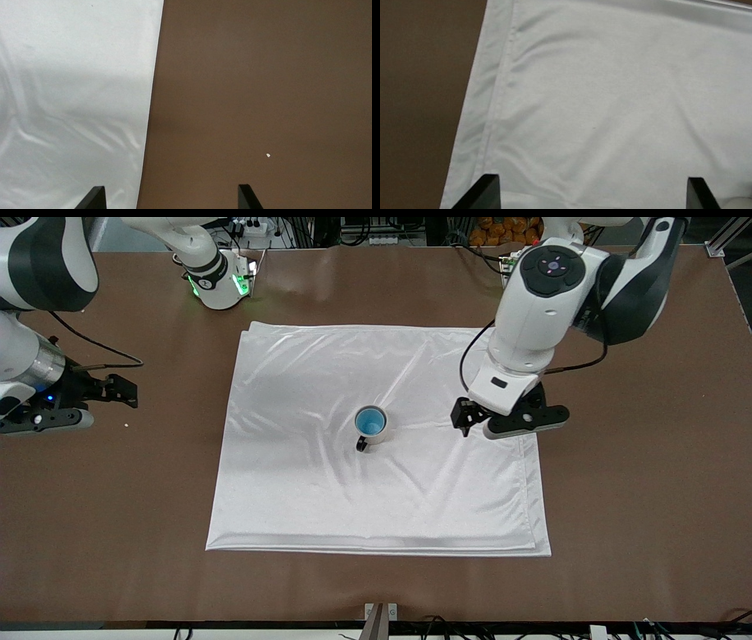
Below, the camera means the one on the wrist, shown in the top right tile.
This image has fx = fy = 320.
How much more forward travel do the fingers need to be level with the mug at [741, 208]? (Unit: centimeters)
I'd say 28.1 centimeters.
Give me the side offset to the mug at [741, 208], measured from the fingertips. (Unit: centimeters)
Probably 19.5 centimeters to the right.
